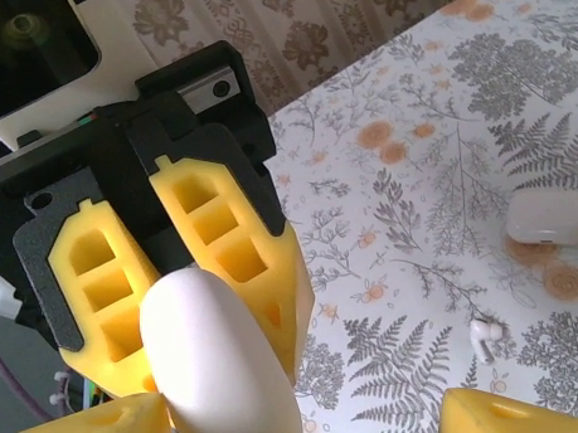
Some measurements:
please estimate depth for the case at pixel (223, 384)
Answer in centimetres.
around 8.4 centimeters
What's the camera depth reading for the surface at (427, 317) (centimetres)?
around 38.4 centimeters
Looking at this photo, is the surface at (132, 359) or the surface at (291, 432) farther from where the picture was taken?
the surface at (132, 359)
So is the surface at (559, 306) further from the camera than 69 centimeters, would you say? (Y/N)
N
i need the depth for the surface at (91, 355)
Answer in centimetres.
around 11.4 centimeters
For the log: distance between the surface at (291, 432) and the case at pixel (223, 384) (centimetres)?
around 1.6 centimeters
